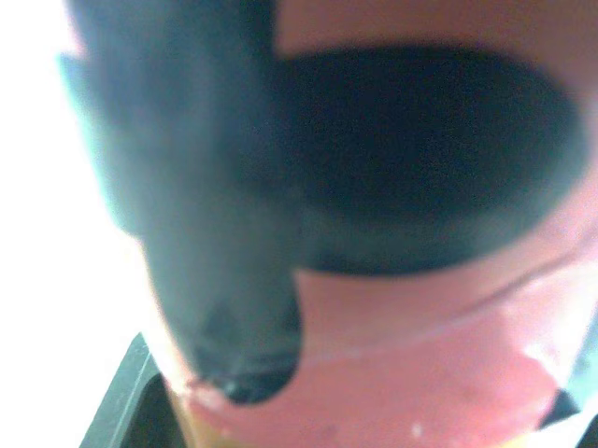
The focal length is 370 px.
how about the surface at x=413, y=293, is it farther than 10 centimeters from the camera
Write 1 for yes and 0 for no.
0
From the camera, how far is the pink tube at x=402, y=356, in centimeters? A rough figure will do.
approx. 6 centimeters
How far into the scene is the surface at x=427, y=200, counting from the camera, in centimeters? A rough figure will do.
approx. 7 centimeters
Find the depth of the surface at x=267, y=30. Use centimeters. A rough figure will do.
approx. 6 centimeters
